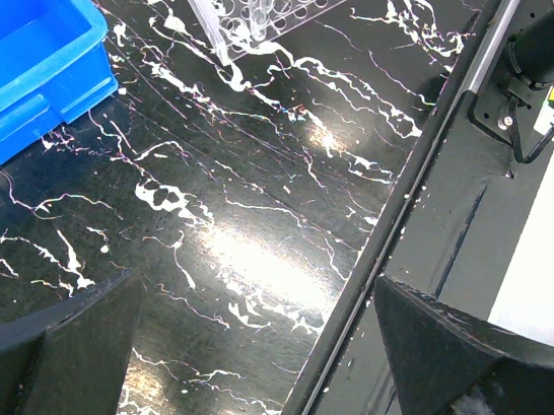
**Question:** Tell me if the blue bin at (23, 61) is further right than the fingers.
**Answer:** nope

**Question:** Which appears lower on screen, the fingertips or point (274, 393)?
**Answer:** point (274, 393)

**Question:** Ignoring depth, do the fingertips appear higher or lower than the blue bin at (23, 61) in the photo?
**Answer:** lower

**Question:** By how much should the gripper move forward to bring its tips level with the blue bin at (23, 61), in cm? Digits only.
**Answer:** 23.0

